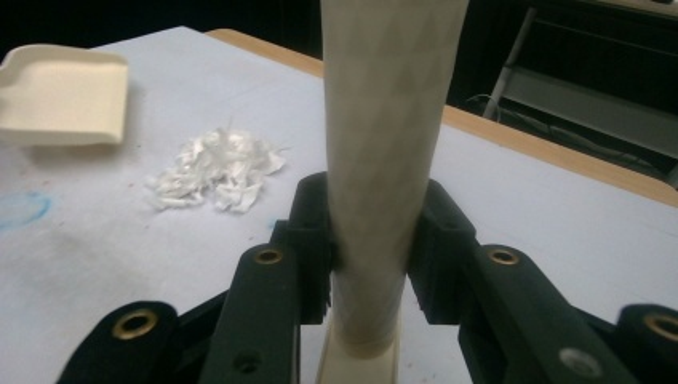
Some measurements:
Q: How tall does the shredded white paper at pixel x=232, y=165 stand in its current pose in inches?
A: 0.8 in
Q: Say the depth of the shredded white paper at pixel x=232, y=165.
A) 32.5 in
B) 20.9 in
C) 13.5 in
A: C)
